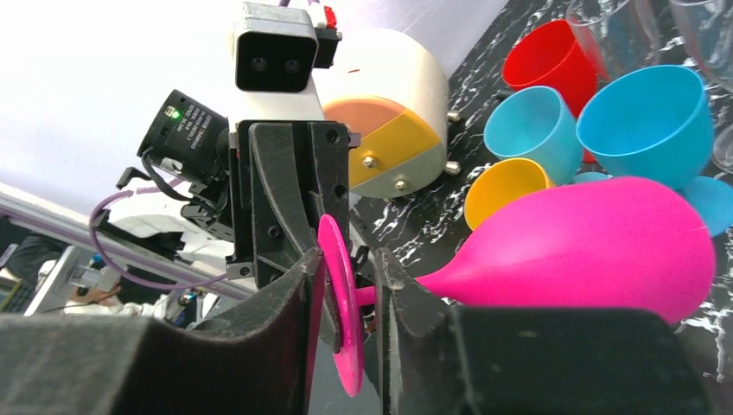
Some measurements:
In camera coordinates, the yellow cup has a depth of 37cm.
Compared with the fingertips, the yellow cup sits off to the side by 16cm right.
